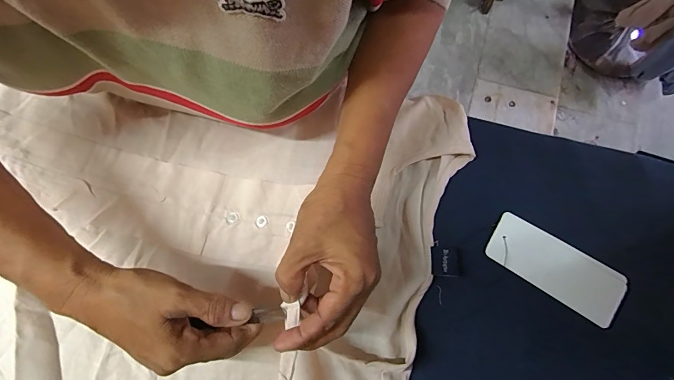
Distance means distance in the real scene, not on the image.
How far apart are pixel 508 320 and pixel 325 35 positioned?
28.3 cm

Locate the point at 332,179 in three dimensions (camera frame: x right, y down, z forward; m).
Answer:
(-0.003, -0.008, 0.242)

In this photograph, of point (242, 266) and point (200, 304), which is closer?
point (200, 304)

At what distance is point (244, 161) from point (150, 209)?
9.8cm

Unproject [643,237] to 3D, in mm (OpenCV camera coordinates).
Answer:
(278, 43, 312)

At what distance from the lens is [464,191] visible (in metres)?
0.331

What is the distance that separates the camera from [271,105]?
245 mm

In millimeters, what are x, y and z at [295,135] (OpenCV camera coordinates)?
(-41, -53, 338)

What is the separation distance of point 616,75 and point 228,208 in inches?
64.34

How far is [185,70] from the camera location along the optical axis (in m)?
0.223

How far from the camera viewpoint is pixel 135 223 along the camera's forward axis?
32.4 cm

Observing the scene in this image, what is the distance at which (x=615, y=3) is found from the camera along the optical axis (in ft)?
4.558

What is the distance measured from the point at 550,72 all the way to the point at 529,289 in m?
1.260

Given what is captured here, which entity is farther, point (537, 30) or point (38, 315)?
point (537, 30)

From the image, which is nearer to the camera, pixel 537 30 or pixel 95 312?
pixel 95 312

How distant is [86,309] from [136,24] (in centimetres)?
17.7

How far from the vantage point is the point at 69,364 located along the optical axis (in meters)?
0.303

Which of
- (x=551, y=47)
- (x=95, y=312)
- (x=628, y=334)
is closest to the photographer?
(x=95, y=312)

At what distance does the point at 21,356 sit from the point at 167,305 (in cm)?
18.2

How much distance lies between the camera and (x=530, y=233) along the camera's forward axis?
31.6cm

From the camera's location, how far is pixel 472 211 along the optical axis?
327 mm

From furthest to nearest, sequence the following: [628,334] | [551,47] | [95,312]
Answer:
1. [551,47]
2. [628,334]
3. [95,312]

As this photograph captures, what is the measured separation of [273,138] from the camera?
33.9cm
